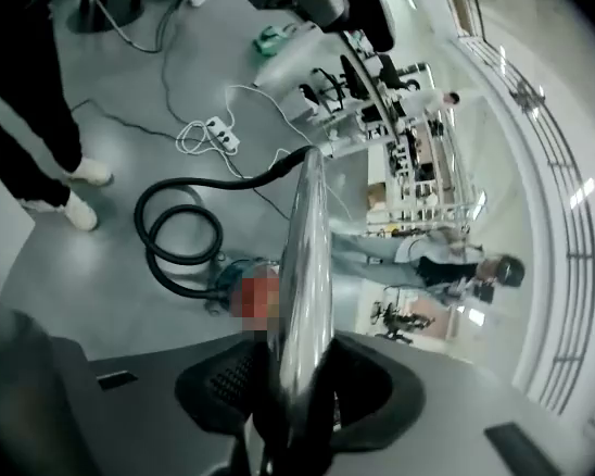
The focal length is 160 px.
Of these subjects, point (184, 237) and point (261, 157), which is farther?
point (261, 157)

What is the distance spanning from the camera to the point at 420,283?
93.2cm

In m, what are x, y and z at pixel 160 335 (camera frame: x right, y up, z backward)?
(-0.730, -0.494, -0.632)

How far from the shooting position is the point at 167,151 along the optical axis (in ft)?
2.298

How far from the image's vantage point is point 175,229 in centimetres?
74.3

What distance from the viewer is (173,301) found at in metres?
0.710

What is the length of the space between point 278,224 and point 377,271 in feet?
2.758

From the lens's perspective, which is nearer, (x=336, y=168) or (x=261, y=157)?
(x=261, y=157)

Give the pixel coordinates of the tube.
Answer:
[305, 263]

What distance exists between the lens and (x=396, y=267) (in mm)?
1068

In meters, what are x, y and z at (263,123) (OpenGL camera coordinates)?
(-0.270, 0.904, -1.156)

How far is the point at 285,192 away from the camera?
4.286 feet

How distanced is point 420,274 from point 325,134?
1.790 meters

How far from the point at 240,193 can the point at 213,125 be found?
0.465 meters

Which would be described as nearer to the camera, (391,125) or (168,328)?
(168,328)

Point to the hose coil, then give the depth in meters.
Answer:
(172,241), 0.729 meters

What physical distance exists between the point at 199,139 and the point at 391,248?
56.50 inches

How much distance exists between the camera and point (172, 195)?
73.1 centimetres

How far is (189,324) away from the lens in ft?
2.478
